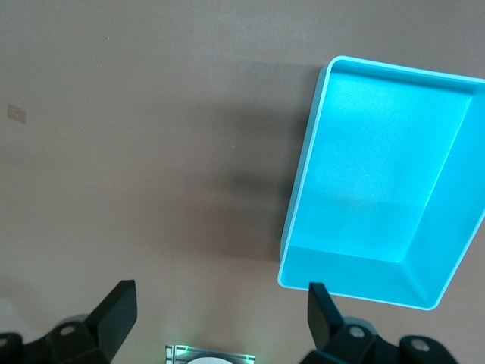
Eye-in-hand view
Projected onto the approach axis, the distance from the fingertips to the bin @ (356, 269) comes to 31 centimetres.
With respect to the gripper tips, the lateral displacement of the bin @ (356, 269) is 20 centimetres right.
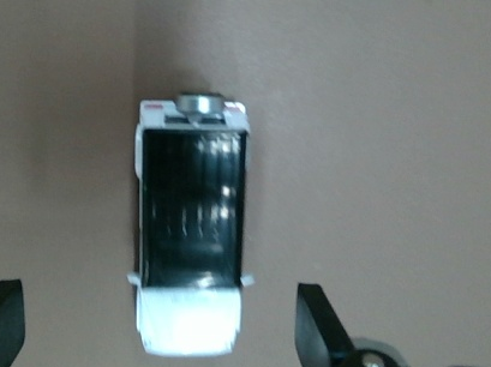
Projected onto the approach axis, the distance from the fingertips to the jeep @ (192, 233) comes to 3 centimetres.
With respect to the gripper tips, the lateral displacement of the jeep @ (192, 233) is 1 centimetre right.
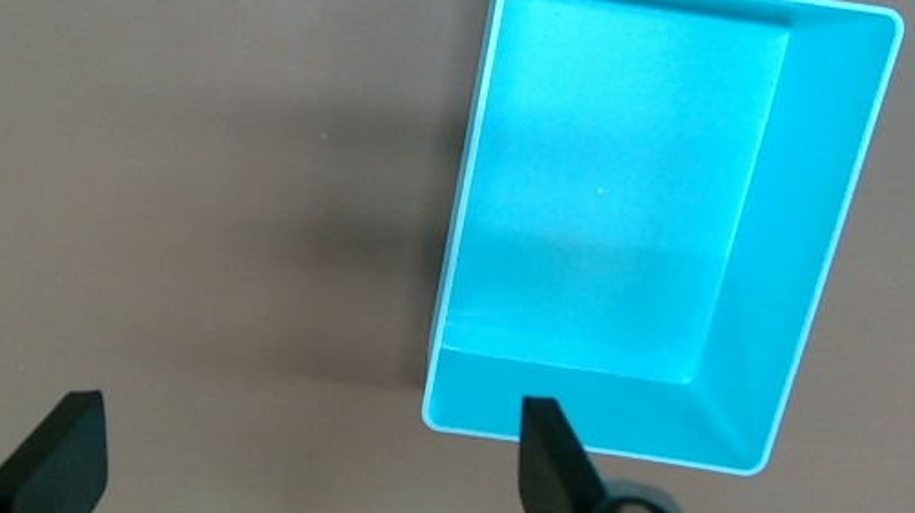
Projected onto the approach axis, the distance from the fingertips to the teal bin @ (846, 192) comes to 27 centimetres.
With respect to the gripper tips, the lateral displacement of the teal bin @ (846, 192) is 31 centimetres right.
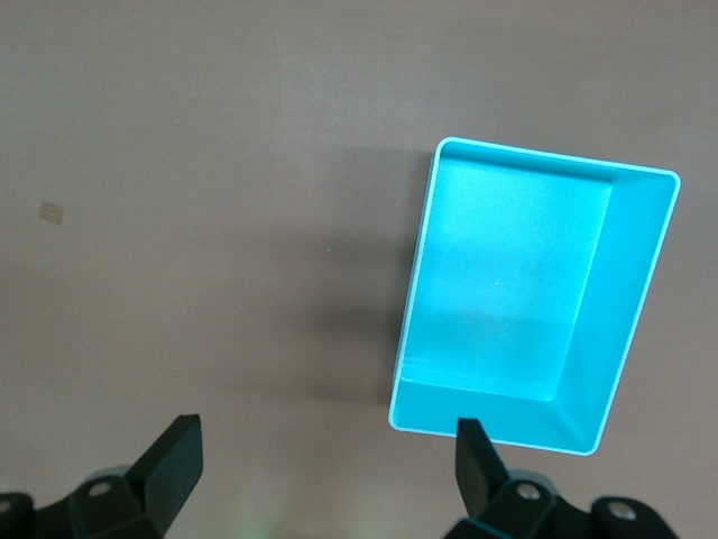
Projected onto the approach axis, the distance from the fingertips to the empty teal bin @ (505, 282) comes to 38 centimetres.
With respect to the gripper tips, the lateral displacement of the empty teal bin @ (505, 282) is 20 centimetres right.
